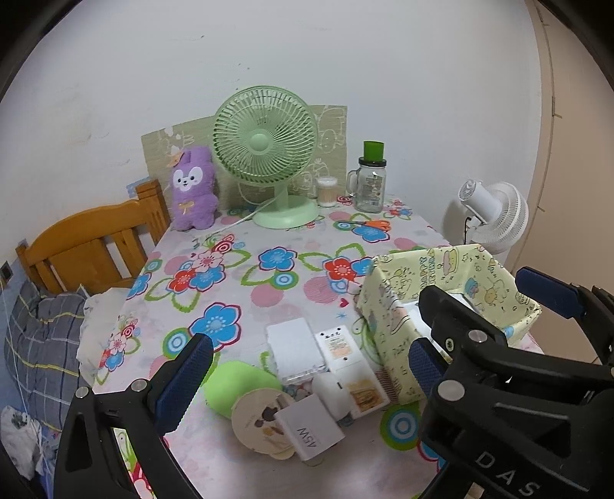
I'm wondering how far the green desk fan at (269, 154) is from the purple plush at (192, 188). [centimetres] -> approx. 24.8 cm
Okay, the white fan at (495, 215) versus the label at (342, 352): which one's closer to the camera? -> the label
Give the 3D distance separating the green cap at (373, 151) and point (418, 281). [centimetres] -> approx. 36.7 cm
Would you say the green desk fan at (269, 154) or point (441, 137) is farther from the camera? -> point (441, 137)
